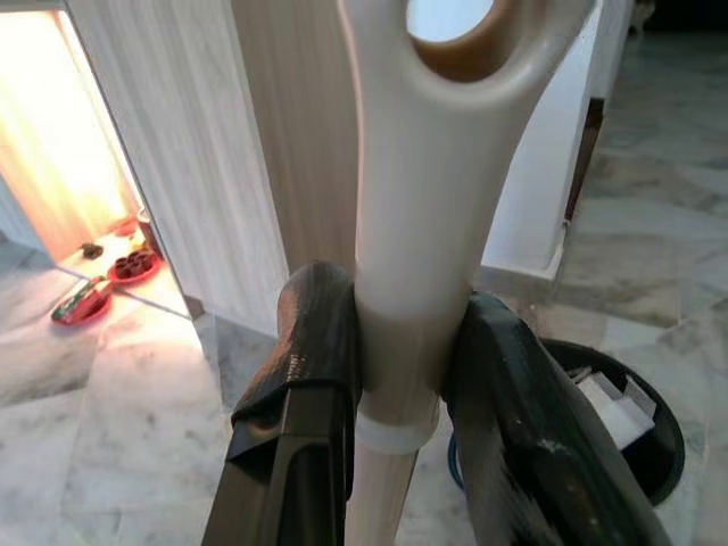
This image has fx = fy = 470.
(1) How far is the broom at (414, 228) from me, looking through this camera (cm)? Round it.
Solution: About 7 cm
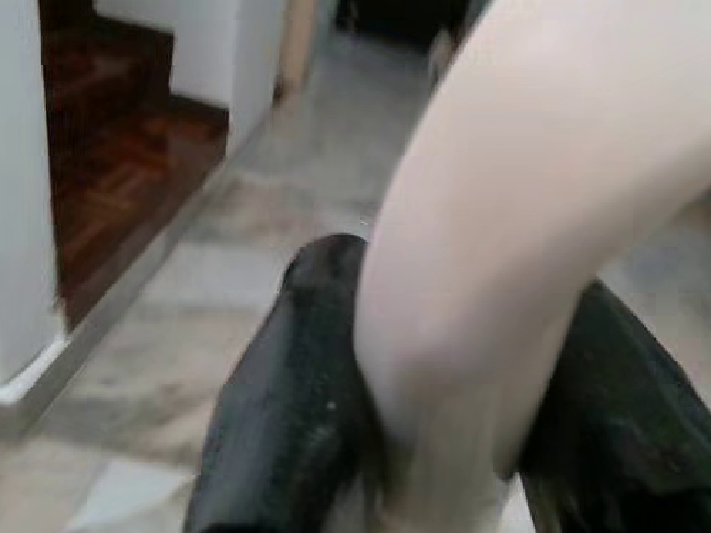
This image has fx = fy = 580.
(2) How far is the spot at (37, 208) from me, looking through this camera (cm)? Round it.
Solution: About 82 cm
